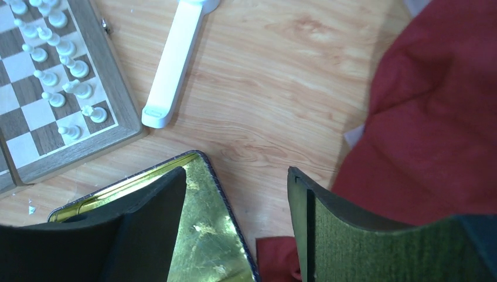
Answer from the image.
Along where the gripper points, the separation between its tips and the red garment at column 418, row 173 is 4.1 centimetres.
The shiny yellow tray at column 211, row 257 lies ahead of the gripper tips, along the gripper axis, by 0.6 centimetres.
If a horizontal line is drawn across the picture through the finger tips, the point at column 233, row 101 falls above it.
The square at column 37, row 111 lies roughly 27.5 centimetres from the fingertips.
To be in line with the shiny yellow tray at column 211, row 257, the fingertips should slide 3.6 centimetres left.
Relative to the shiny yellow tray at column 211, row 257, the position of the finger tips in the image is higher.
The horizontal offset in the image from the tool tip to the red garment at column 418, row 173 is 16.1 centimetres right.
